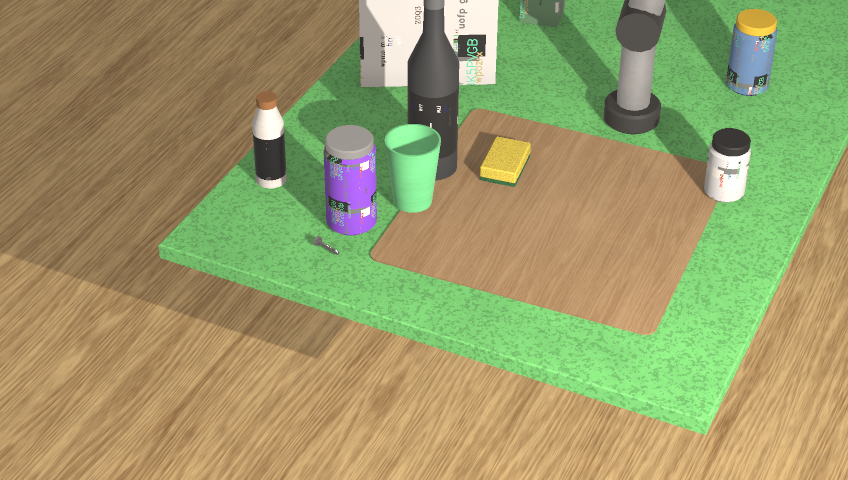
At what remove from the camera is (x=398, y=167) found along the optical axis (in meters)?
2.44

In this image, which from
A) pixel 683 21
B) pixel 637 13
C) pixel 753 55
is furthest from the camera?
pixel 683 21

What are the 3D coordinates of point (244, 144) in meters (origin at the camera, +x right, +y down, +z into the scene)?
(-0.446, -0.238, 4.207)

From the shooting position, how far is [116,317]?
3695mm

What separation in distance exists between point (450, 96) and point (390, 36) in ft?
0.89

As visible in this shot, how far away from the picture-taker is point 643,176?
2571mm

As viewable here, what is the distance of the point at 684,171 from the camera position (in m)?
2.58

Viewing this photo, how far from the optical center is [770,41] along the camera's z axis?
8.811 ft

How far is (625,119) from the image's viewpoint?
2643 mm

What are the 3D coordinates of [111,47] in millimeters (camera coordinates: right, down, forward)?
(-842, -518, 4556)

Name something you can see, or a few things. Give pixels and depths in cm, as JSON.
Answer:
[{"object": "jar", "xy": [350, 180], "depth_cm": 238.9}, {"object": "cup", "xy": [412, 165], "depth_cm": 243.1}]

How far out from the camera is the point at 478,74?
2.76 metres

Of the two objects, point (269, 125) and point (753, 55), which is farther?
point (753, 55)

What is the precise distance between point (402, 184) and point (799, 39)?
0.84 metres

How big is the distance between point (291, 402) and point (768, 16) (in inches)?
52.60

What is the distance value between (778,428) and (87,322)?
1487 mm

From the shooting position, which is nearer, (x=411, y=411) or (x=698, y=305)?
(x=698, y=305)

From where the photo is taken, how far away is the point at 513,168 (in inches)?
100.06
